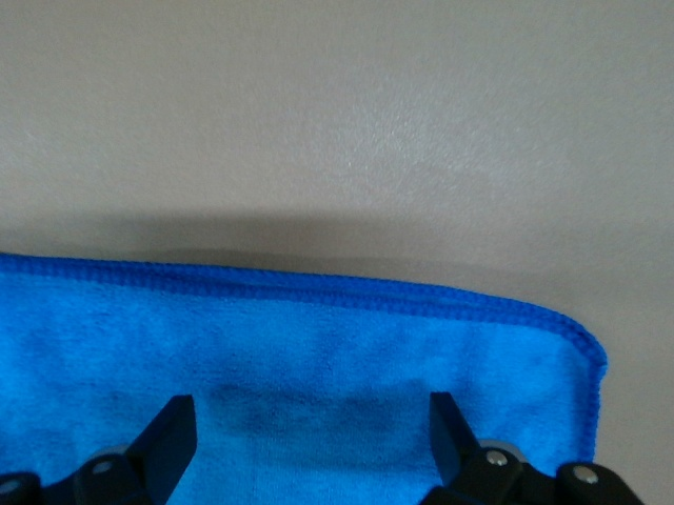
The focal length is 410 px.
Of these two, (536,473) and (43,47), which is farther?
(43,47)

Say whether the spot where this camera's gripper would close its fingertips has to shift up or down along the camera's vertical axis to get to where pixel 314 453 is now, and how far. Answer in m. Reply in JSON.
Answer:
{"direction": "down", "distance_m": 0.021}

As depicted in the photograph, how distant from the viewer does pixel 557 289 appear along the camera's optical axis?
0.16m

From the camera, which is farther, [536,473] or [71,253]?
[71,253]

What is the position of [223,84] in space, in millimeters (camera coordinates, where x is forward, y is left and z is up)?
(147, 42, 61)

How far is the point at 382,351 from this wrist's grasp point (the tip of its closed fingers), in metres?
0.04

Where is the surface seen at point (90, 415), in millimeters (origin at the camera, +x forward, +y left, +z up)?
(164, 101, -65)

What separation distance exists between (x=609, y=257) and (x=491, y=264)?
1.81 inches

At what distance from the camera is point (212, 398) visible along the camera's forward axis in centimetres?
16.1

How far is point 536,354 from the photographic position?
158 mm

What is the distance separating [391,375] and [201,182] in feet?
0.34

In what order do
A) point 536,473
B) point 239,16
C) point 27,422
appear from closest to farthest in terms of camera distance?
point 536,473
point 239,16
point 27,422

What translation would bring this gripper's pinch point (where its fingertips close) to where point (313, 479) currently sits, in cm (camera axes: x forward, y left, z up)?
(0.1, 0.0, -3.2)

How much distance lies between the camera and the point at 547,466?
0.537 feet

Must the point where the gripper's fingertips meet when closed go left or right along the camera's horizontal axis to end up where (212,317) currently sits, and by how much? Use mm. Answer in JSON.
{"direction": "left", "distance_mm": 38}

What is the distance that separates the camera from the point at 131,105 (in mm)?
147

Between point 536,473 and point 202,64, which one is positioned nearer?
point 536,473

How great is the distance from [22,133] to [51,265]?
0.05 meters

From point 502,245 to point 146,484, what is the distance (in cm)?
14.1

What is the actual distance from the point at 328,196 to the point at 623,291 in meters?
0.12

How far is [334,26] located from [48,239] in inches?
5.22

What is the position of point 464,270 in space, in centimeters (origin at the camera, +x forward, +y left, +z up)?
(15.6, -4.8, -0.6)

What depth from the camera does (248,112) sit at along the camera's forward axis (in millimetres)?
148

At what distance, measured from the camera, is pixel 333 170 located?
151 millimetres

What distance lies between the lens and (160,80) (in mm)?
146

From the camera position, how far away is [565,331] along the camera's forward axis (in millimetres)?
155

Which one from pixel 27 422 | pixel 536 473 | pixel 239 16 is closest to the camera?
pixel 536 473
